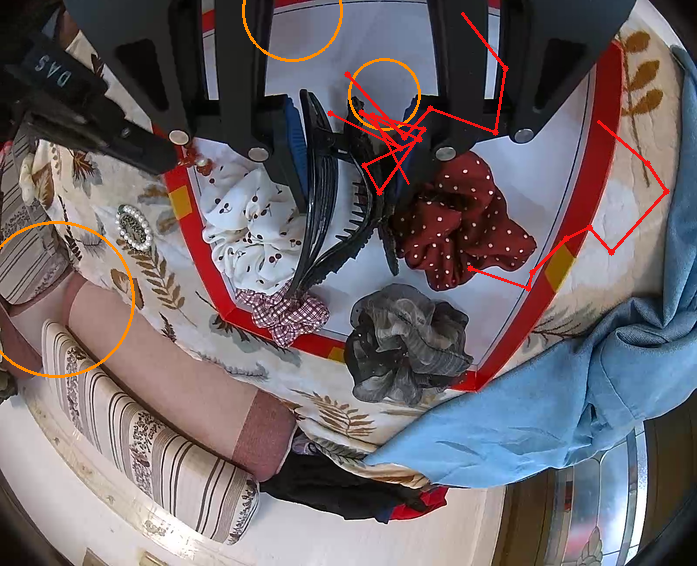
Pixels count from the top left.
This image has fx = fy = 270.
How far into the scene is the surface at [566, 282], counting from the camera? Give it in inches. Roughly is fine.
6 in.
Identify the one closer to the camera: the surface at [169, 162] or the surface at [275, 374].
The surface at [169, 162].
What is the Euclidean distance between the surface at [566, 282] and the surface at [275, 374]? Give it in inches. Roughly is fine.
15 in.
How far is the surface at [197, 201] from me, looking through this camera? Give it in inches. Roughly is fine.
7 in.
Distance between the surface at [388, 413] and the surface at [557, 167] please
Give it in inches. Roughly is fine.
14 in.
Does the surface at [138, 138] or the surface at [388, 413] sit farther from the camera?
The surface at [388, 413].
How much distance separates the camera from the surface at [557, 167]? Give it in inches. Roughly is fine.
4 in.
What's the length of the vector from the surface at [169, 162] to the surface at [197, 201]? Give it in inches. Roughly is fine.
3 in.
